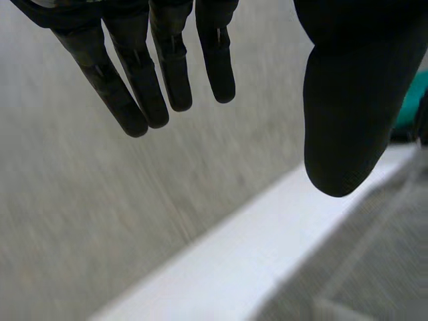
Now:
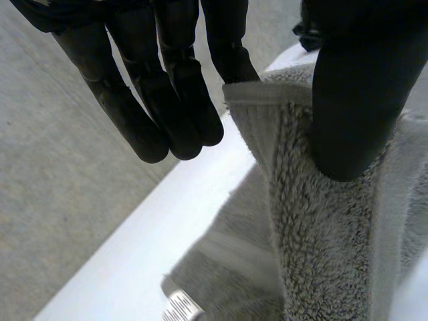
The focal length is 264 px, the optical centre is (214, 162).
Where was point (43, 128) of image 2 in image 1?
[100, 168]
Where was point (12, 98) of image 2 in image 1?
[83, 137]
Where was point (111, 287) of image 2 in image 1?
out of view
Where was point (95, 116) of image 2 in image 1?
[148, 166]
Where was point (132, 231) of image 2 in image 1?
[154, 294]
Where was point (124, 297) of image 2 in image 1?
out of view
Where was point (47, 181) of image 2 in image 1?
[88, 220]
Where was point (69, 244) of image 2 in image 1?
[86, 291]
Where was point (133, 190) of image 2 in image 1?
[164, 248]
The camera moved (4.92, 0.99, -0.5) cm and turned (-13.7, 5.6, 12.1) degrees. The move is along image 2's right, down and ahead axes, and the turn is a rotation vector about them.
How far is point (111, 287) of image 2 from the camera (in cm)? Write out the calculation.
In image 1: out of view, so can't triangulate
Estimated depth ≈ 44.4 cm
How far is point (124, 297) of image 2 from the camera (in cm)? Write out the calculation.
In image 1: out of view, so can't triangulate
Estimated depth ≈ 39.5 cm
